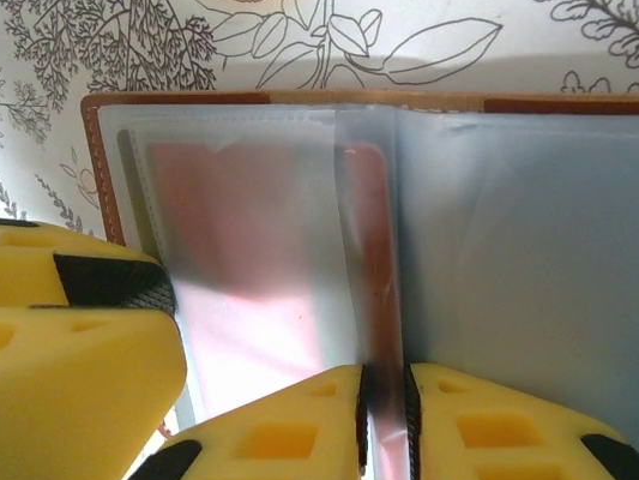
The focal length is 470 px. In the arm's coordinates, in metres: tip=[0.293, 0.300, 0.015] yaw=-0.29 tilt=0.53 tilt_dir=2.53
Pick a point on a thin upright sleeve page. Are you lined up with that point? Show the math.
Thin upright sleeve page: pixel (371, 265)
Going straight down, the gripper lands at: (389, 384)
Gap right in the image ≈ -0.002 m
Gap up in the image ≈ 0.025 m
Image right, in the arm's axes = (cos(yaw), sin(yaw)) = (cos(-0.29), sin(-0.29)) = (0.958, -0.286)
Image up, in the arm's axes = (-sin(yaw), cos(yaw)) = (0.286, 0.958)
Move = gap right * image right + gap up * image up = -0.002 * (0.958, -0.286) + 0.025 * (0.286, 0.958) = (0.005, 0.025) m
Target = tip + move = (0.293, 0.300) + (0.005, 0.025) = (0.298, 0.325) m
Length of the move = sqrt(0.005^2 + 0.025^2) = 0.025 m
Lined up (within 0.02 m)? 0.025 >= 0.02, so no
